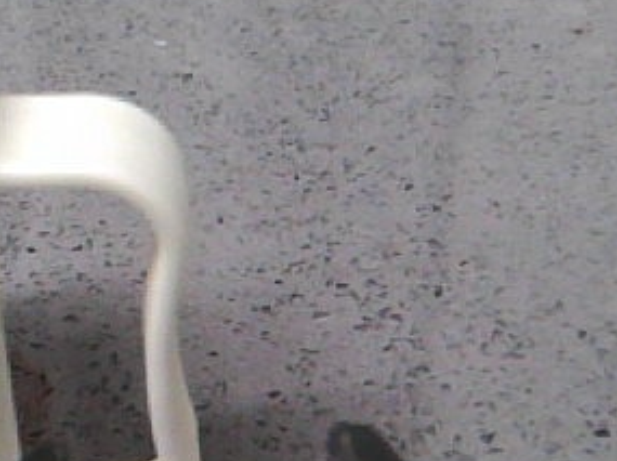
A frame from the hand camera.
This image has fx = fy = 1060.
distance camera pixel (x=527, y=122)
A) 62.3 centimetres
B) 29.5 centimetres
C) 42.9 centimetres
B) 29.5 centimetres
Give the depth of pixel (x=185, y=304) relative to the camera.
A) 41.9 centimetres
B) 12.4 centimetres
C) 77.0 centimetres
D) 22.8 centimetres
D) 22.8 centimetres
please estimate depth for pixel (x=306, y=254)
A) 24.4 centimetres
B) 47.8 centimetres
A) 24.4 centimetres
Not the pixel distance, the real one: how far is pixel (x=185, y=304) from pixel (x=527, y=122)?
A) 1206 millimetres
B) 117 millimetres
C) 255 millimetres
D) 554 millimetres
B) 117 millimetres
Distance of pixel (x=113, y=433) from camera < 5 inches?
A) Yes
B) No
B) No
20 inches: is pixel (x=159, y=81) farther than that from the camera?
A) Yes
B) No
B) No
